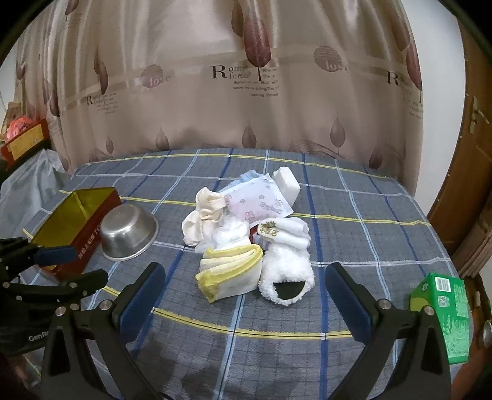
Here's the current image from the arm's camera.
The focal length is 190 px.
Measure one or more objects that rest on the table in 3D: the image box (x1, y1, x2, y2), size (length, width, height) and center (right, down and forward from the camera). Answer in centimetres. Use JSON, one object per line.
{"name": "yellow and white cloth", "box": [195, 244, 263, 303], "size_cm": [6.9, 3.9, 6.5], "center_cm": [-1.8, 8.6, 19.8]}

